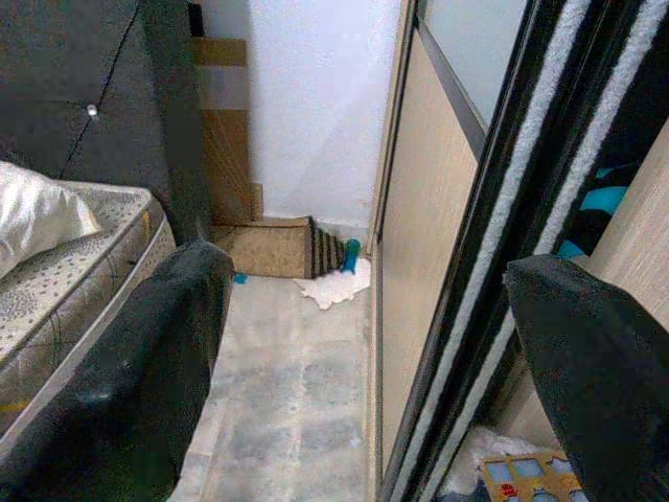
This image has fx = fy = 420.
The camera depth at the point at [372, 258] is 133.2 cm.
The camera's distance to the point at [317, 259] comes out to 131.1 cm.
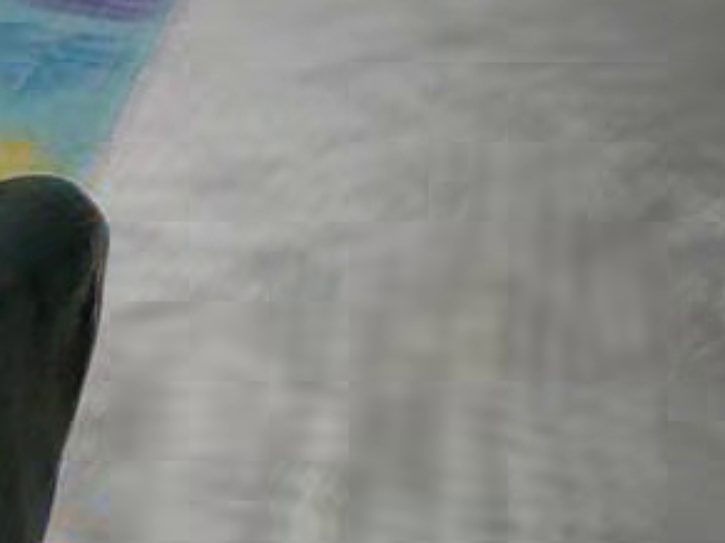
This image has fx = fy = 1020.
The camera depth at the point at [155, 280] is 65.2 cm.
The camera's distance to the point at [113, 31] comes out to 88.0 cm.
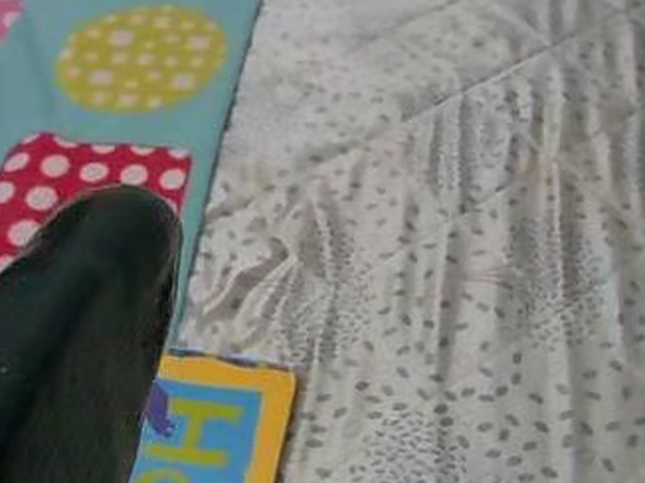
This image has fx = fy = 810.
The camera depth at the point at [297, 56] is 66.0 cm.
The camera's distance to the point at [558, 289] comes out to 50.8 cm.
